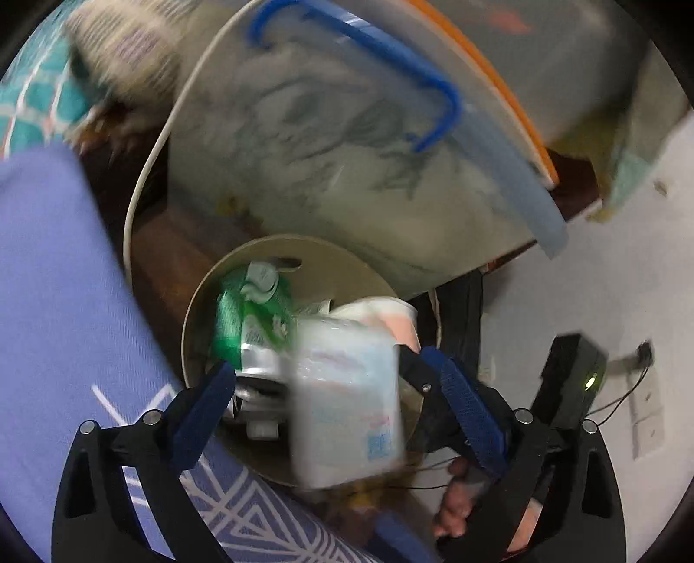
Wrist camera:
How much is the distance from the round beige bin at x=204, y=303 to the spot at pixel x=511, y=199? Round it. Answer in a sentence. -> The vector from the round beige bin at x=204, y=303 to the spot at pixel x=511, y=199 has a length of 24 cm.
Which is nearest the camera out of the round beige bin at x=204, y=303 and the spot at pixel x=475, y=273? Answer in a sentence. -> Of the round beige bin at x=204, y=303 and the spot at pixel x=475, y=273, nearest the camera position is the round beige bin at x=204, y=303.
Is the spot at pixel x=414, y=256 in excess of 50 cm from the lens? Return a boolean. -> False
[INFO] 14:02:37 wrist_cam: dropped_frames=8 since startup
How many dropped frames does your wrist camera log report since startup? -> The log reports 8 dropped frames since startup.
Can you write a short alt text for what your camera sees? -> Gripper above a small bin beside a bed
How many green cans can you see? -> One
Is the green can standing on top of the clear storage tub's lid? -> No, it isn't.
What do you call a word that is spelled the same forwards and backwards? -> A word that reads the same in both directions is called a palindrome.
